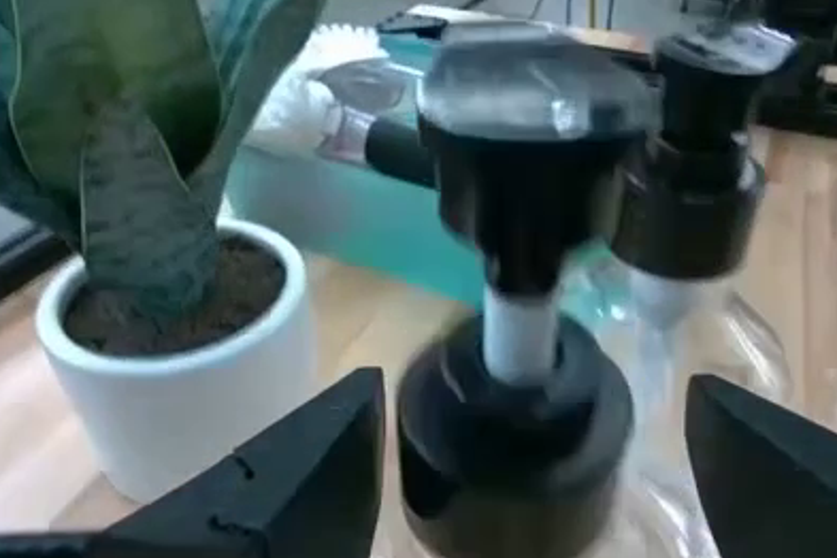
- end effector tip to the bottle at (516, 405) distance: 16 millimetres.
